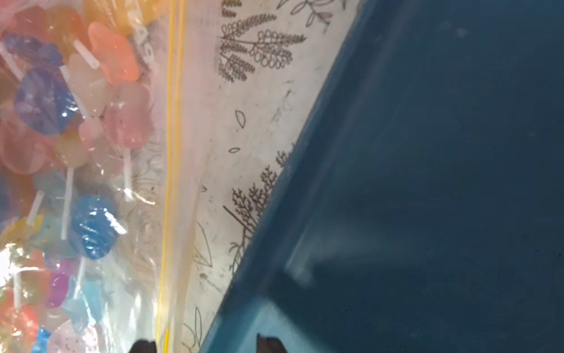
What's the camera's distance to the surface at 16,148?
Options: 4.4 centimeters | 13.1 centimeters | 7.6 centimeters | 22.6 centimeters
13.1 centimeters

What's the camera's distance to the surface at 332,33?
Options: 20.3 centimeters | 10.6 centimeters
10.6 centimeters

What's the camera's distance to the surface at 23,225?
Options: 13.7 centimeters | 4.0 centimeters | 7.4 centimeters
13.7 centimeters

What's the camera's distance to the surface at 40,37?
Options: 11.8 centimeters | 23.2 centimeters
11.8 centimeters

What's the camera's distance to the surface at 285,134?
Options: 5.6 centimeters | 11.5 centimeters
11.5 centimeters

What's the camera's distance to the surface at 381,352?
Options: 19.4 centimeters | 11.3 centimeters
11.3 centimeters

